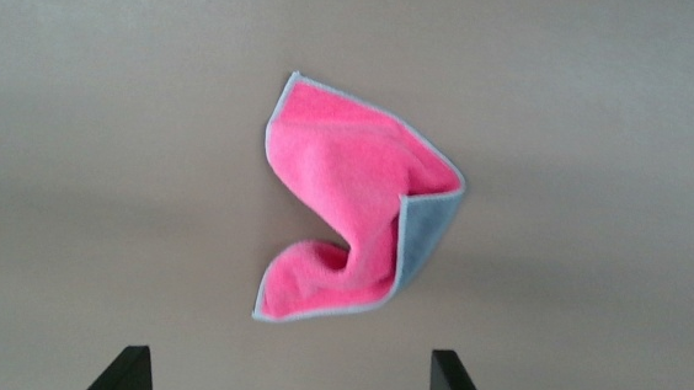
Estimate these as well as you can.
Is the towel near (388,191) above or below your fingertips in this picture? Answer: above
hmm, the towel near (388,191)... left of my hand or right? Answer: right
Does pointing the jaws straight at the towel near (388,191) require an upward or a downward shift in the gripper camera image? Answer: up
